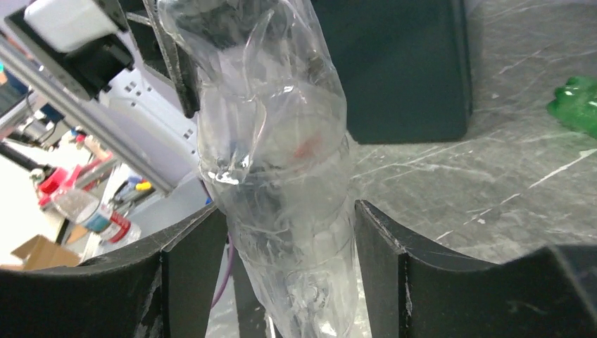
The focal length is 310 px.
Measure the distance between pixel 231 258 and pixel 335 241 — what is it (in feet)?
1.544

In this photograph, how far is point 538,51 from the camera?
1.828 feet

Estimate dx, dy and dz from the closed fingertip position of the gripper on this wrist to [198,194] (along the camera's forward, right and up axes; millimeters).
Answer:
(614, -259, -49)

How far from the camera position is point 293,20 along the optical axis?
0.098 m

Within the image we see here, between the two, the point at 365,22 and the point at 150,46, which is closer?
the point at 150,46

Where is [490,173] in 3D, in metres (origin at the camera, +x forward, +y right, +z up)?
(0.439, 0.270, -0.008)

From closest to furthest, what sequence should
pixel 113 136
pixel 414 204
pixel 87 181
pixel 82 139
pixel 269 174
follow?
pixel 269 174
pixel 414 204
pixel 113 136
pixel 87 181
pixel 82 139

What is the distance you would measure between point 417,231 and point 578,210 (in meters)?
0.183

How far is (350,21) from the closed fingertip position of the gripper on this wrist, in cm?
32.9

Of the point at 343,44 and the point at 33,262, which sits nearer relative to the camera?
the point at 343,44

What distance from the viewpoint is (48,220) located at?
10.033ft

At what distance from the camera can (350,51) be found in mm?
434

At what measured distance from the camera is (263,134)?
0.104 m

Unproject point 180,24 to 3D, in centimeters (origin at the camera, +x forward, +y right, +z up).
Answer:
(8.8, -3.6, 4.1)

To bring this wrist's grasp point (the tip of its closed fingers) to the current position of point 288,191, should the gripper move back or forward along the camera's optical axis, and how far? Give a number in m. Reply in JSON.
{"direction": "back", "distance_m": 0.035}

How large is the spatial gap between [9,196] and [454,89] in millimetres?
3832

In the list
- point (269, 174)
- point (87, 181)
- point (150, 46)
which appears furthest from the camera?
point (87, 181)

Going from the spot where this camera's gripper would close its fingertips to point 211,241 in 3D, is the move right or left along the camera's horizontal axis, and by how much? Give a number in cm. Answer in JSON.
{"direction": "left", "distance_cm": 3.2}

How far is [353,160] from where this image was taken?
590 millimetres

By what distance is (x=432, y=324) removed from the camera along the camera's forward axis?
0.062 meters

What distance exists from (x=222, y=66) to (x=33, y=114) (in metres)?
0.944

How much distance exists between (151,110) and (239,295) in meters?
0.321

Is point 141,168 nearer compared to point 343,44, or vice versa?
point 343,44

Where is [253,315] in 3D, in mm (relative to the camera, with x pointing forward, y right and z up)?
(457, -77, -223)

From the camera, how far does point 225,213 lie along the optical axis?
128 mm

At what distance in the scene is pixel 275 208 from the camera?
11.8 cm

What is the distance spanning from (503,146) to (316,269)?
1.461 feet
